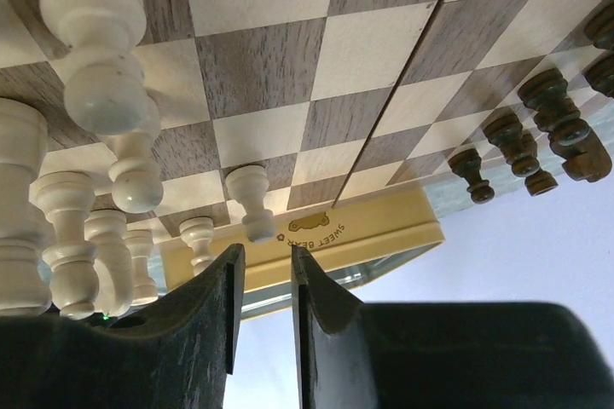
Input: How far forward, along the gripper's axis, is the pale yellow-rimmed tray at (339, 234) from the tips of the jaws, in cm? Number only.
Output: 4.8
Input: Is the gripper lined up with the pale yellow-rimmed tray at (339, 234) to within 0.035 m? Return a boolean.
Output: False
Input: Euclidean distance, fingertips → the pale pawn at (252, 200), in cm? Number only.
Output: 2.2
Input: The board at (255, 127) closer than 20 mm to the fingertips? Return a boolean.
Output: False
